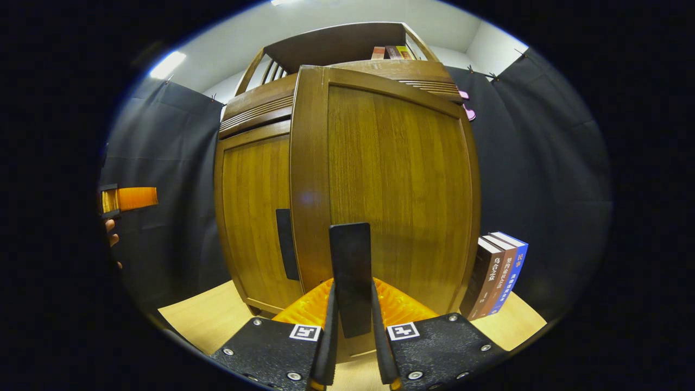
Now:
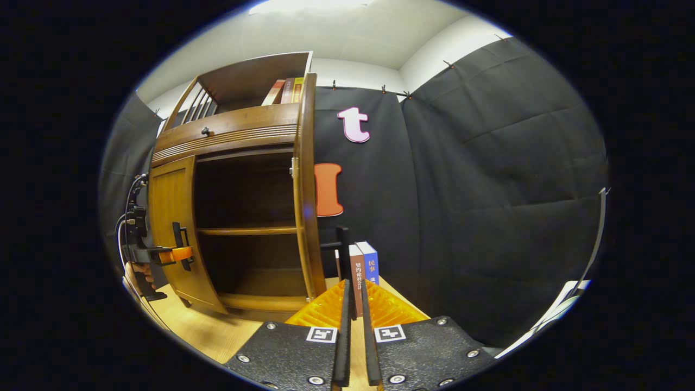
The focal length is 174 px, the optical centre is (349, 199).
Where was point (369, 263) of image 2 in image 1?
[518, 258]
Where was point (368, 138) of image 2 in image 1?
[474, 117]
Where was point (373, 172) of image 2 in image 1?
[487, 155]
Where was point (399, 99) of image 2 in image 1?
[489, 80]
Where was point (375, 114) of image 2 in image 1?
[473, 93]
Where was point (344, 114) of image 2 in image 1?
hidden
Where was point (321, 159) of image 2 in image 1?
hidden
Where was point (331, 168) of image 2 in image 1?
hidden
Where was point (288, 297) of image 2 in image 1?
hidden
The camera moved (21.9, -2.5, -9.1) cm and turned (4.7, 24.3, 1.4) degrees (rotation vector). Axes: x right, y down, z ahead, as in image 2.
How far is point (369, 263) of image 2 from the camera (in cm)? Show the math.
Same point in image 1: (518, 258)
Lens distortion: too large to triangulate
Estimated depth ≈ 45.7 cm
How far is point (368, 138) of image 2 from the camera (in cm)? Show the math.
Same point in image 1: (474, 117)
Lens distortion: too large to triangulate
Estimated depth ≈ 101.9 cm
